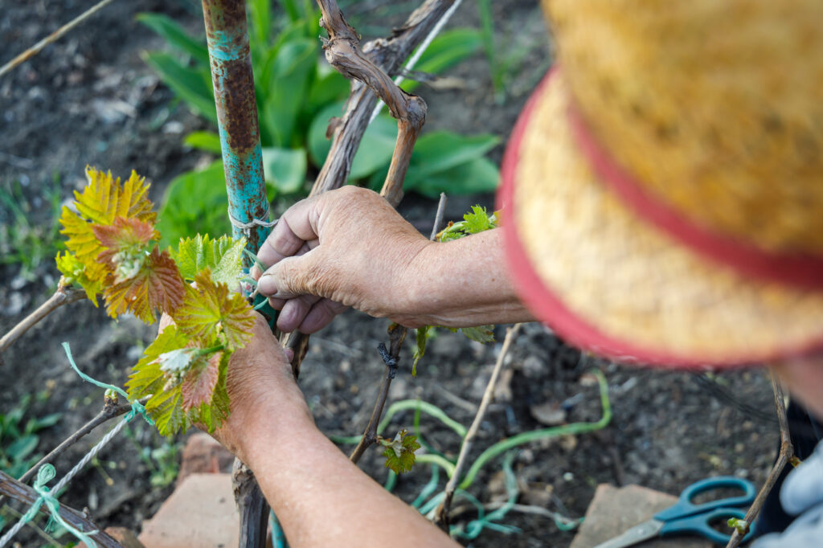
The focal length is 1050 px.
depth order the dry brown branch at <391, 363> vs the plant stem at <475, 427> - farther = plant stem
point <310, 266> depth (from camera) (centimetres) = 90
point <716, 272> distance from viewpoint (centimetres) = 61
